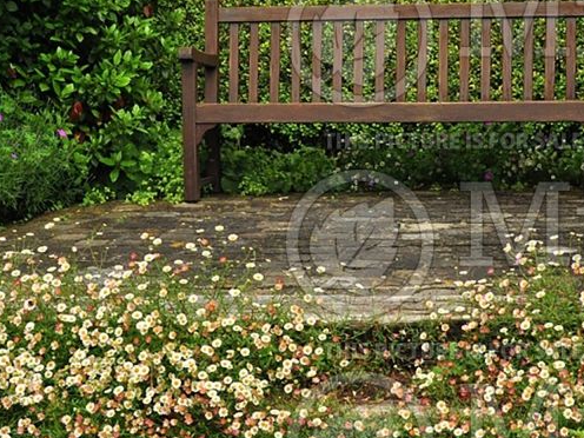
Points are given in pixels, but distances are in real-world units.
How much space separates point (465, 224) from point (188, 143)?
5.62 ft

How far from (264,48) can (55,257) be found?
307 cm

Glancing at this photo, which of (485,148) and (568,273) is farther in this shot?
(485,148)

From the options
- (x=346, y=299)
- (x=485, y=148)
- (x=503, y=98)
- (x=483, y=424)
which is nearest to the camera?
(x=483, y=424)

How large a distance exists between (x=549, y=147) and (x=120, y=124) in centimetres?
289

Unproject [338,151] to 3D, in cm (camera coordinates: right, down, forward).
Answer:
(33, -48, 669)

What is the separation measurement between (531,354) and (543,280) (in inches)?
13.9

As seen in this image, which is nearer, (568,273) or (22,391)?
(22,391)

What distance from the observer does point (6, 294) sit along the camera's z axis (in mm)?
3146

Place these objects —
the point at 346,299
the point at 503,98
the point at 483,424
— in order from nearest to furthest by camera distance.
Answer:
the point at 483,424 < the point at 346,299 < the point at 503,98

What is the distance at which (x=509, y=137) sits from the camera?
21.3 feet

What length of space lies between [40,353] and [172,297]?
43cm

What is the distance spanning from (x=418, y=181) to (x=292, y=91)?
1.16 m

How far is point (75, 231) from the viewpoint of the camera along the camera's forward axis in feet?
15.5

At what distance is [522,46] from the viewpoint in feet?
20.3

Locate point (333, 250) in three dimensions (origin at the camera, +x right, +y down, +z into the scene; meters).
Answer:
(0.18, 0.13, 4.03)

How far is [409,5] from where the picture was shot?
536cm

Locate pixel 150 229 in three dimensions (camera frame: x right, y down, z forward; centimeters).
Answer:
(-68, 5, 467)

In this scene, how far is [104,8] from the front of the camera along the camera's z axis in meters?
5.76

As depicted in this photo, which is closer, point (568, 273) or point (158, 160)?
point (568, 273)

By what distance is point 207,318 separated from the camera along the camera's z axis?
2.92 m

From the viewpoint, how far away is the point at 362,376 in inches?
114

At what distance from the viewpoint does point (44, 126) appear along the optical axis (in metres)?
5.50
